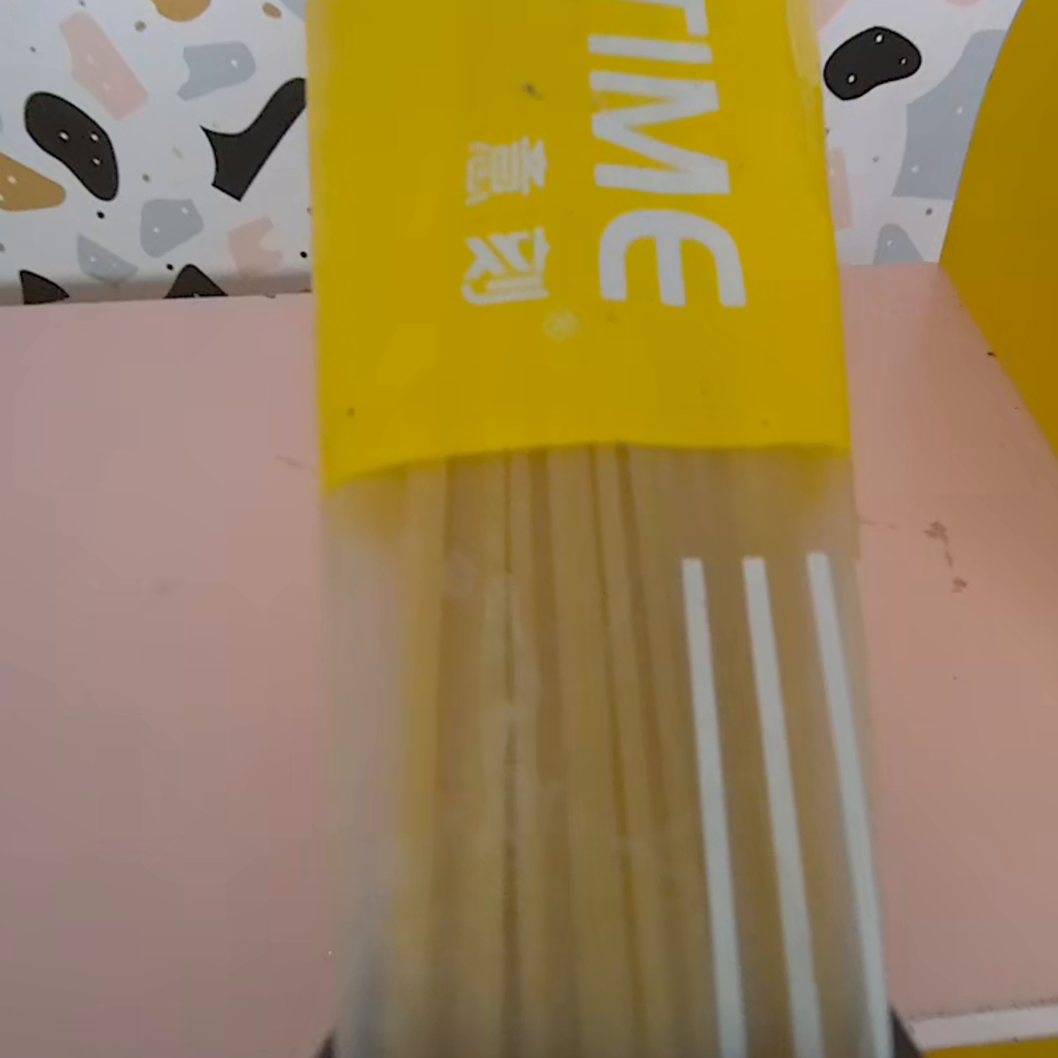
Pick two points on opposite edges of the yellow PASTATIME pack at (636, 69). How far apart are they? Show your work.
True size ≈ 6.1 cm
Opposite edges: (311, 93), (816, 57)
Size in the image = √((816 − 311)² + (93 − 57)²) = 506 px
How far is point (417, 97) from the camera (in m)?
0.098
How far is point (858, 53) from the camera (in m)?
0.364
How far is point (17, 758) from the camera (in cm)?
16.2
